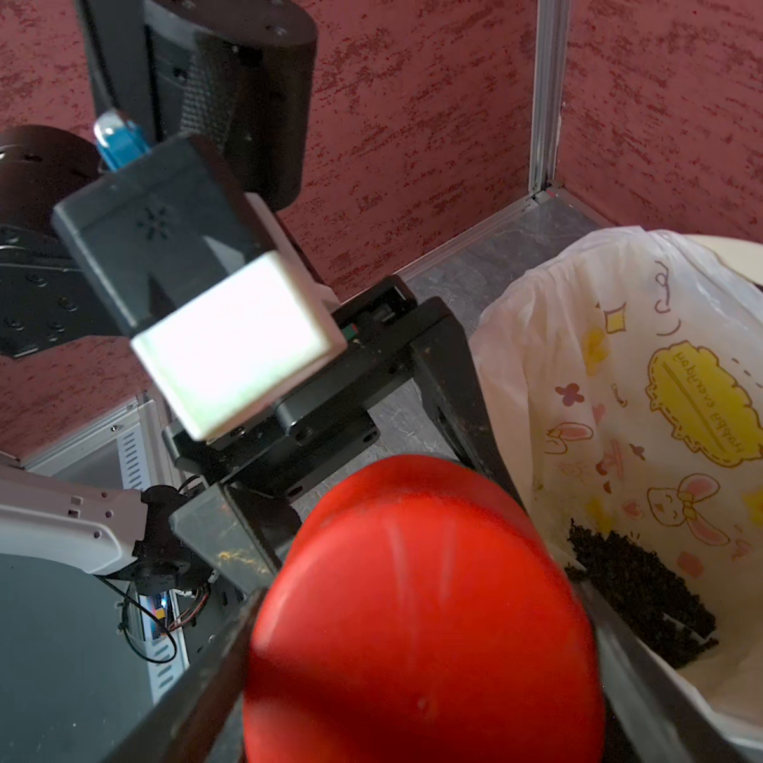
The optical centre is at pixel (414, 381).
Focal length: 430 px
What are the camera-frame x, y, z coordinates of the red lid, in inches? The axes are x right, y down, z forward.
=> (0.1, 1.7, 2.8)
